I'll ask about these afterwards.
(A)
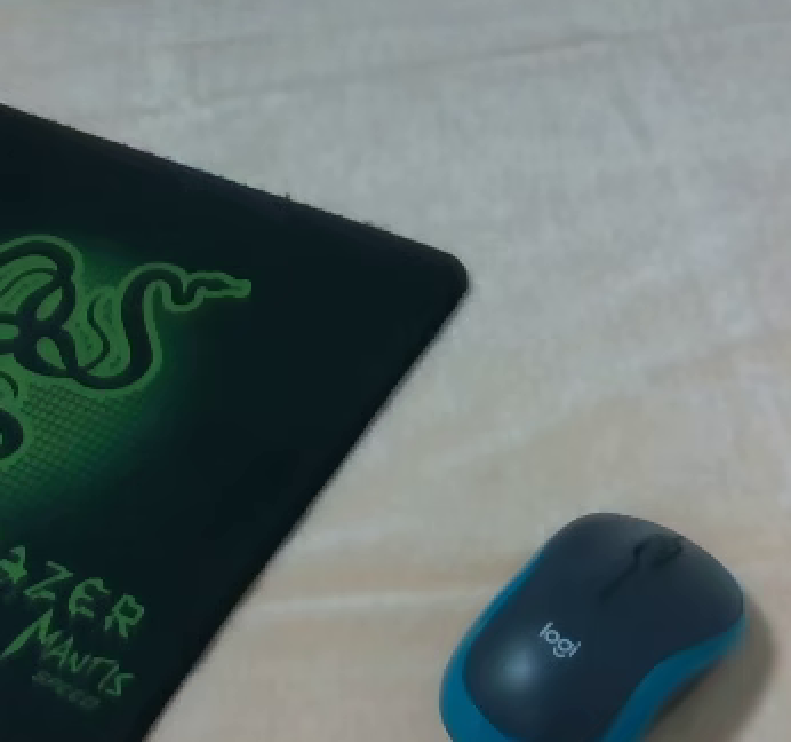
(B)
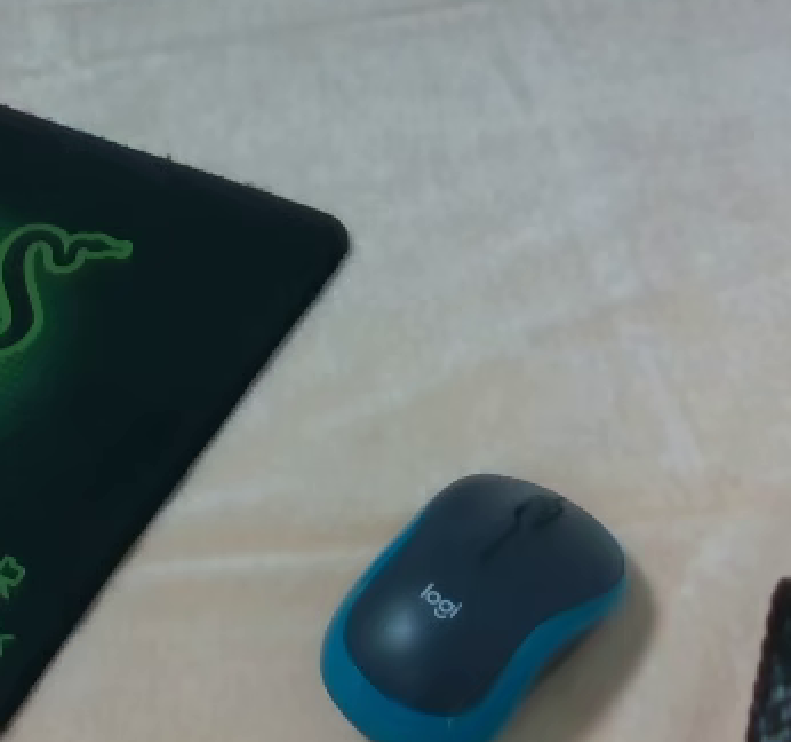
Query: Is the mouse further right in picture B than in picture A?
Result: No
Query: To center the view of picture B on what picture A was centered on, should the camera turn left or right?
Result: Left
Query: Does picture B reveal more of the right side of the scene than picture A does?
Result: Yes
